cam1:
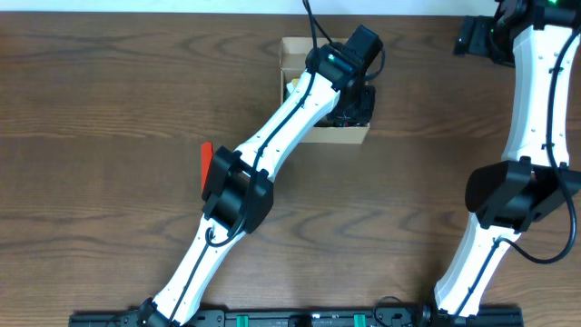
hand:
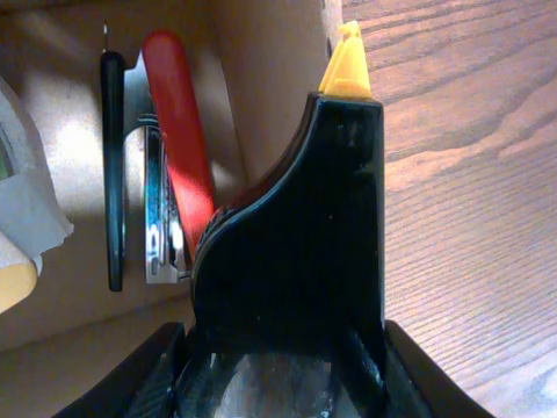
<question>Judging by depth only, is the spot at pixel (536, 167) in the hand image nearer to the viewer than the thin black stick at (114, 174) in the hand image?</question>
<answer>No.</answer>
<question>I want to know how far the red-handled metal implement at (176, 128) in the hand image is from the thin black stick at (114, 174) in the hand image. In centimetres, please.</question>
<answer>Roughly 3.8 cm.</answer>
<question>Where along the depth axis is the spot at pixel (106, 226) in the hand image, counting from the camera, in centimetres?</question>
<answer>Roughly 16.2 cm.</answer>
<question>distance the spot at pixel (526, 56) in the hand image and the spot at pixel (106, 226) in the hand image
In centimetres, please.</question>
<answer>Roughly 24.2 cm.</answer>
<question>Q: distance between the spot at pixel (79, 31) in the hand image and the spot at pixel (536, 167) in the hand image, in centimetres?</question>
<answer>Roughly 26.1 cm.</answer>
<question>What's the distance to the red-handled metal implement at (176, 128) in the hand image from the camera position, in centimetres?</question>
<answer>Roughly 13.9 cm.</answer>
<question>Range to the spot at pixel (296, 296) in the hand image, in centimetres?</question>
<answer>Roughly 7.0 cm.</answer>
